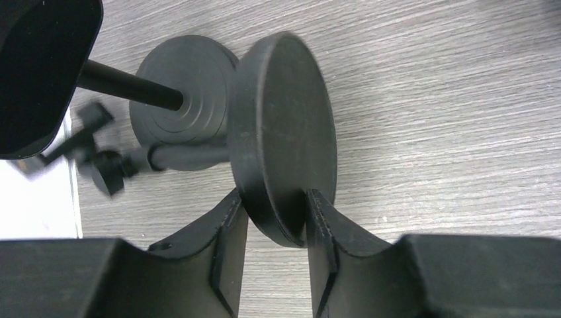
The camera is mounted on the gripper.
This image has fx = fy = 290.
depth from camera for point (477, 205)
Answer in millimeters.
180 millimeters

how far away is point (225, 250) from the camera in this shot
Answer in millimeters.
90 millimeters

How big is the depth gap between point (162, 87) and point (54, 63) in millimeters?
98 millimeters

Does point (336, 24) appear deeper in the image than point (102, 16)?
yes

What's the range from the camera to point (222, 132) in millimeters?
222 millimeters

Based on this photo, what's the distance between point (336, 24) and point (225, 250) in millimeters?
183 millimeters

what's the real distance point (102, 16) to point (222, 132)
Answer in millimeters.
118 millimeters

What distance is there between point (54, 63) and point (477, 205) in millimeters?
231 millimeters

